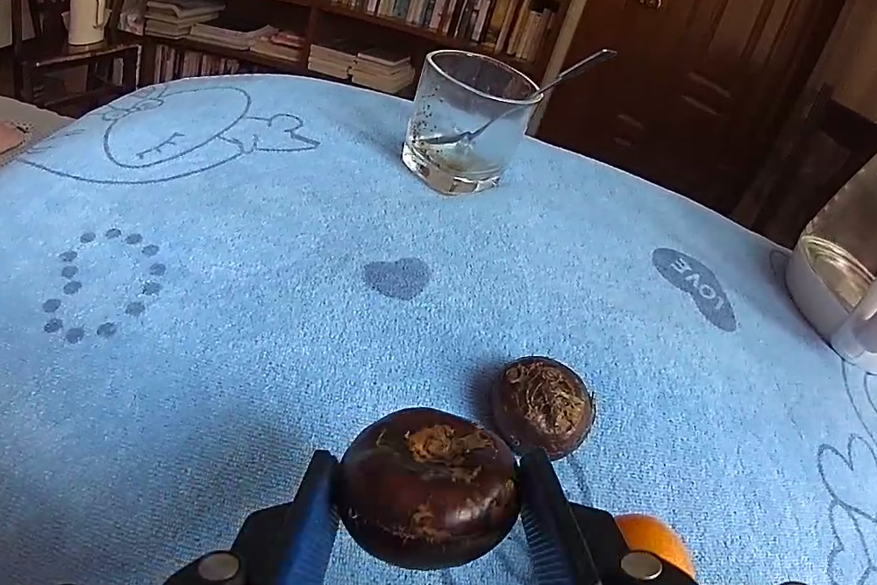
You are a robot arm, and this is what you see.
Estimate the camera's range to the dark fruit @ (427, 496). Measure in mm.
102 mm
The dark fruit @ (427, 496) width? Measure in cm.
3.7 cm
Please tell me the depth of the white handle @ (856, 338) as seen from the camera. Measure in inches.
12.1 in
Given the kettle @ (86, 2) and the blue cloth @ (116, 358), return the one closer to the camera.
The blue cloth
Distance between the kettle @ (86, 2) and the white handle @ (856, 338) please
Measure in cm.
189.2 cm
